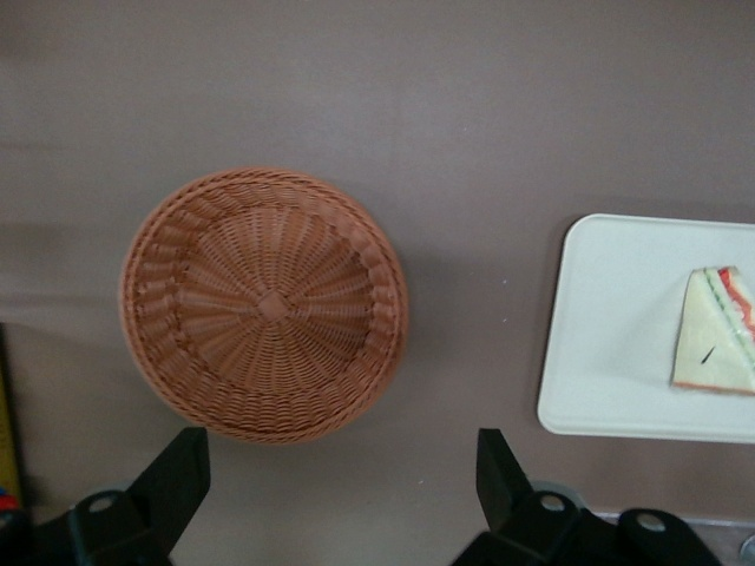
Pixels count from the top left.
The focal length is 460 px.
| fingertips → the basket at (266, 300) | 0.368 metres |
